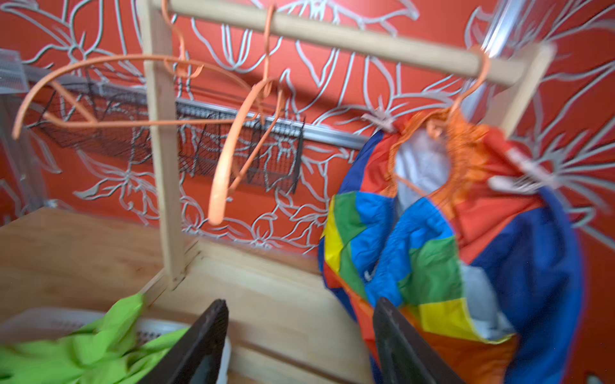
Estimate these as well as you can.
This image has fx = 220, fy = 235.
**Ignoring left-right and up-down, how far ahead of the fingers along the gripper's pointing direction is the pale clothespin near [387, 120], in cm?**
~36.4 centimetres

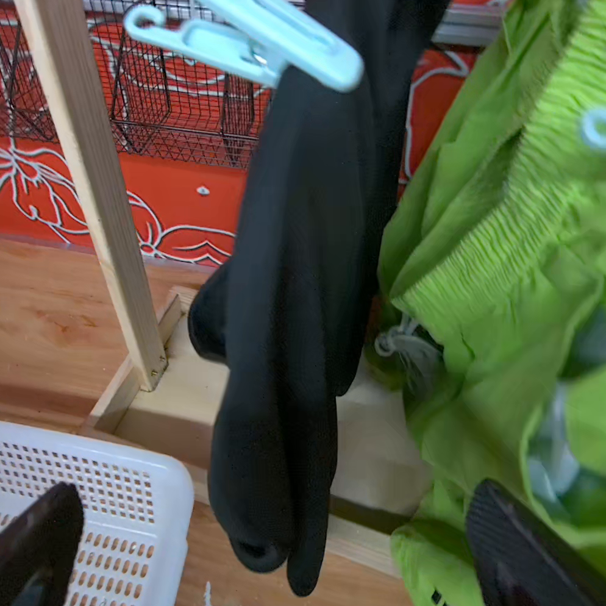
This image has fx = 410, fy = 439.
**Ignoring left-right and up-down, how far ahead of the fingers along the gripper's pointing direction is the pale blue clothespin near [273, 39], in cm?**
~7.3 centimetres

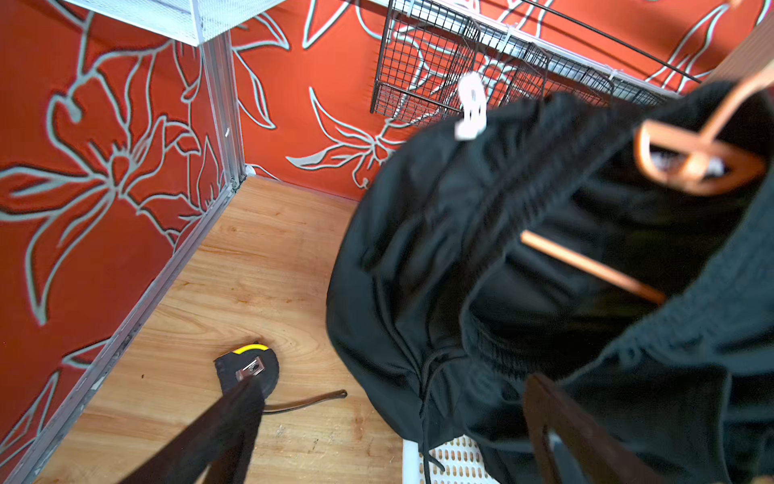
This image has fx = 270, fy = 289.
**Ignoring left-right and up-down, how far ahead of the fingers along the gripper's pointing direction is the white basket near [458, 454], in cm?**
~14.9 centimetres

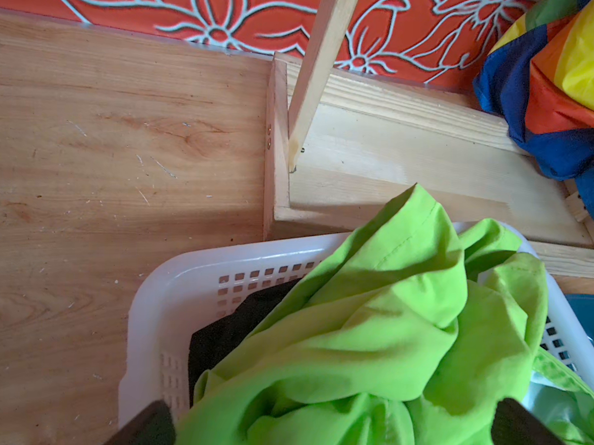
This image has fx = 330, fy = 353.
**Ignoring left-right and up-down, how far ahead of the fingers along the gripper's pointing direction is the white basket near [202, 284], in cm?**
~11.3 centimetres

